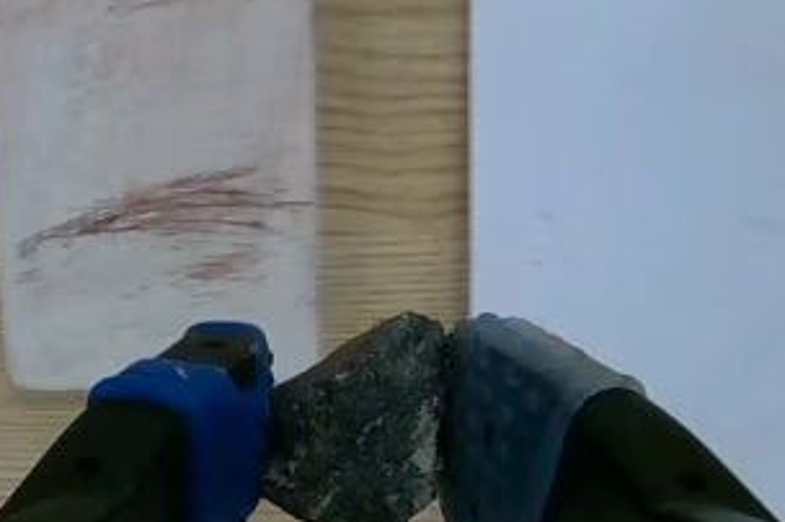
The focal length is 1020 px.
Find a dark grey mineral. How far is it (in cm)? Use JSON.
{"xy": [355, 466], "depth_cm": 12.9}
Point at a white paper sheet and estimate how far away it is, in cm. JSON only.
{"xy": [775, 179], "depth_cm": 19.1}
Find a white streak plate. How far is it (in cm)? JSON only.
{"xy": [148, 99], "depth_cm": 18.5}
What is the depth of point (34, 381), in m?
0.197
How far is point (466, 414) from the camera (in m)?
0.123
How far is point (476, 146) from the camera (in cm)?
19.3
